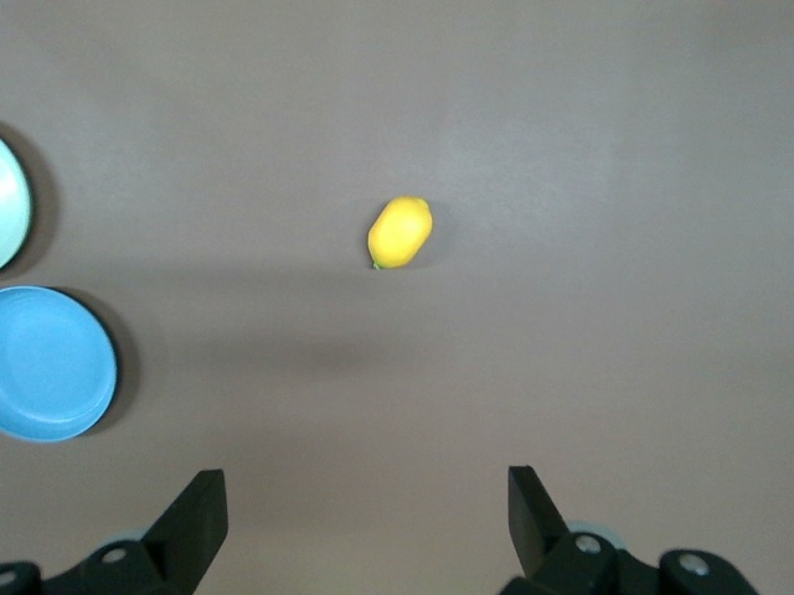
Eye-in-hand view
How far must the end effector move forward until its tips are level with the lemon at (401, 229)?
361 millimeters
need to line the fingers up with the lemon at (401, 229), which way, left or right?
Right
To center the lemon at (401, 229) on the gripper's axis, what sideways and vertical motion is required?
15 millimeters right, 93 millimeters up
